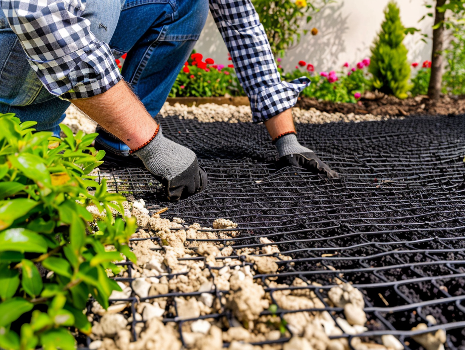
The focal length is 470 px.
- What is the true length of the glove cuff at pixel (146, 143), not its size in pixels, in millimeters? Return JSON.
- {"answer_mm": 72}
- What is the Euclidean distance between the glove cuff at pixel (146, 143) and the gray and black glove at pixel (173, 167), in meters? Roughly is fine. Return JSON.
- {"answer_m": 0.07}
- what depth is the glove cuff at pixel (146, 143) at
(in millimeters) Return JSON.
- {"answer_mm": 877}
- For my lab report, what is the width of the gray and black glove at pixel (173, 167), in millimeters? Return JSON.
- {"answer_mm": 84}
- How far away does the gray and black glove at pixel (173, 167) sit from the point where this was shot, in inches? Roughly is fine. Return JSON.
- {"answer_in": 36}
